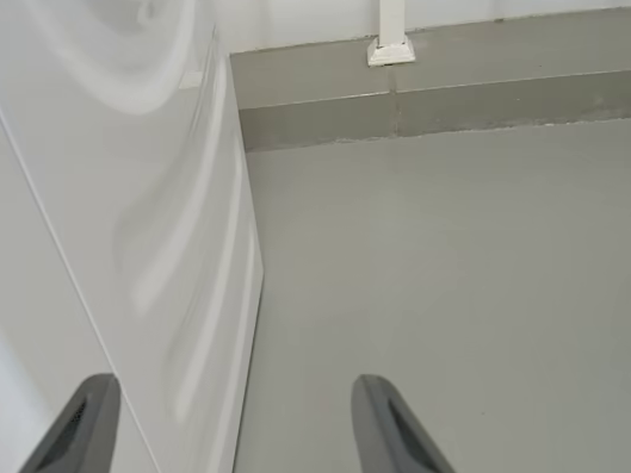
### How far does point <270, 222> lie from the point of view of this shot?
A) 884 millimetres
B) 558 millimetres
A

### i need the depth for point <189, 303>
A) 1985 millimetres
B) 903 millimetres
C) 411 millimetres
C

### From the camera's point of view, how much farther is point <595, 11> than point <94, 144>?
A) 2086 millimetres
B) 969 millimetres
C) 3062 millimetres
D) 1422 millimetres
B

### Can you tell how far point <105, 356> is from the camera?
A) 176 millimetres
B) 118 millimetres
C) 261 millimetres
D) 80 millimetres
C

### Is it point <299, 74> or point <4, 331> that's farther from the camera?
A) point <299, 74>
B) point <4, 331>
A

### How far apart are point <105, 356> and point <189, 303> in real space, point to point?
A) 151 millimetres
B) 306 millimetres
A

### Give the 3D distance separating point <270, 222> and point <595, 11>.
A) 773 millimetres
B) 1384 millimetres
A

